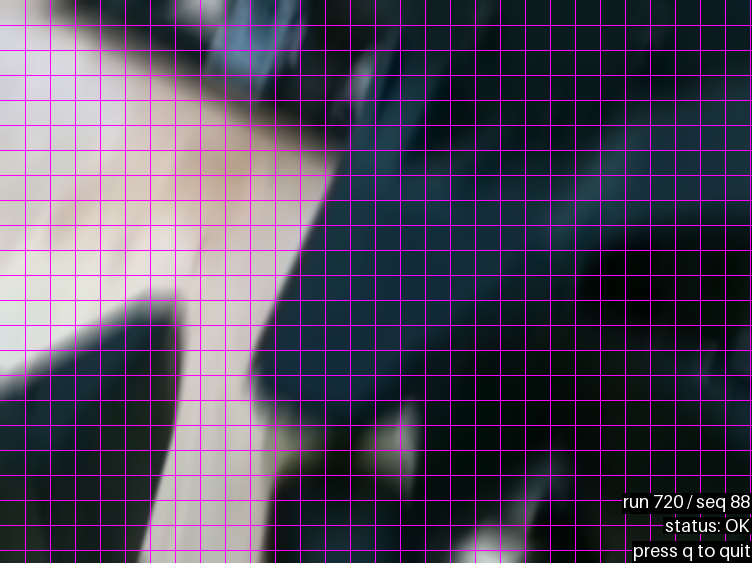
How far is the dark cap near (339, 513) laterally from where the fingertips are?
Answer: I'd say 5 mm left.
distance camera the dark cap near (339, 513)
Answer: That's 75 mm.
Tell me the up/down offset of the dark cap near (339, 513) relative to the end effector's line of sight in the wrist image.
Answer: Just 3 mm down.
